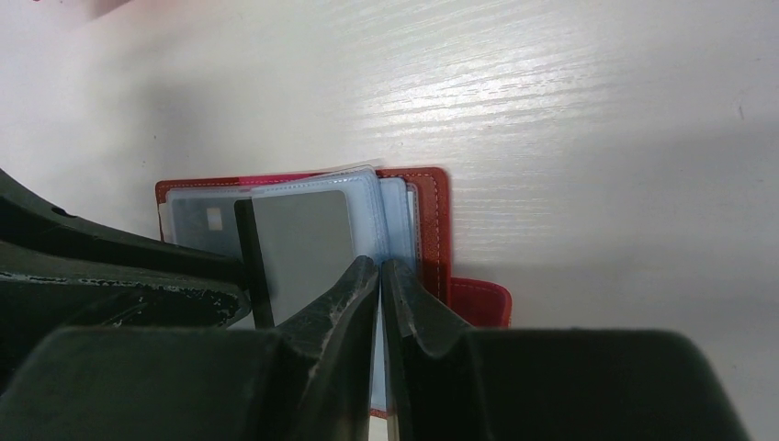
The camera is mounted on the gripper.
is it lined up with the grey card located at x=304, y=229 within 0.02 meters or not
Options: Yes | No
No
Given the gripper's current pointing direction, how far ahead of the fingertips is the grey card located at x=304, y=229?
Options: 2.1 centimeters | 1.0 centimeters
2.1 centimeters
